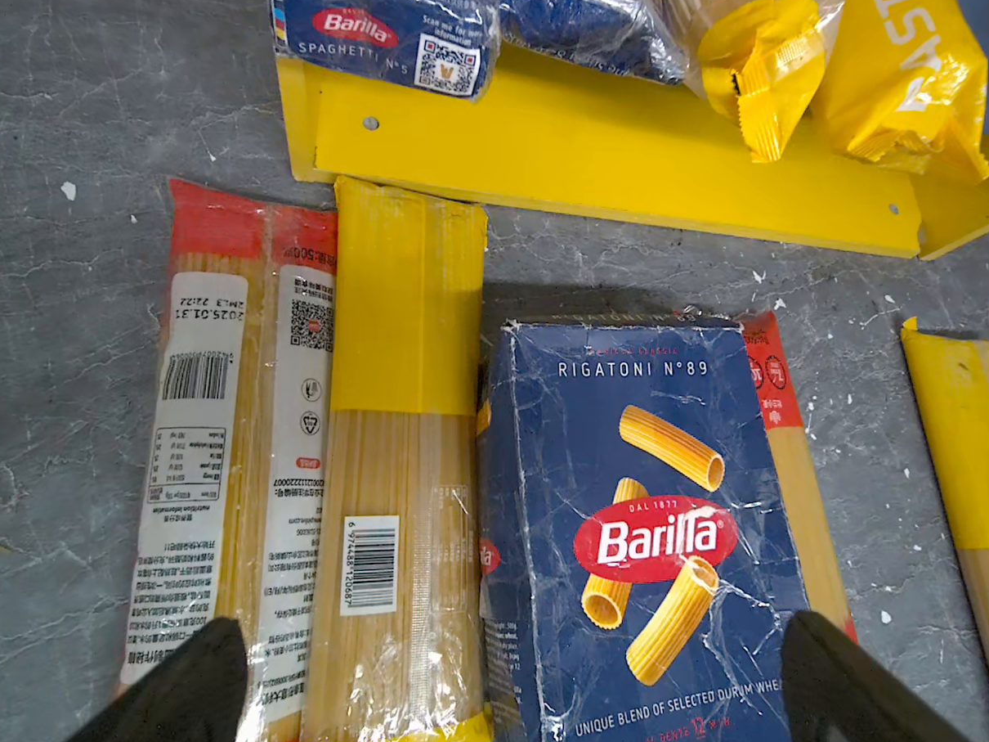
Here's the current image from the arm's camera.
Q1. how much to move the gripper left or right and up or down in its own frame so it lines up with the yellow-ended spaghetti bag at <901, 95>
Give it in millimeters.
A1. Right: 159 mm; up: 73 mm

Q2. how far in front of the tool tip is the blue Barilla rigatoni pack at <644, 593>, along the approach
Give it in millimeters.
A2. 115 mm

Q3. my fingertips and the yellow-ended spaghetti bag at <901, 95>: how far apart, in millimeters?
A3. 248 mm

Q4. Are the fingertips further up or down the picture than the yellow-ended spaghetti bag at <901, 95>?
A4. Down

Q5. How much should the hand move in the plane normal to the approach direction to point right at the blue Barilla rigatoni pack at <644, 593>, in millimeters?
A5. Right: 61 mm; down: 120 mm

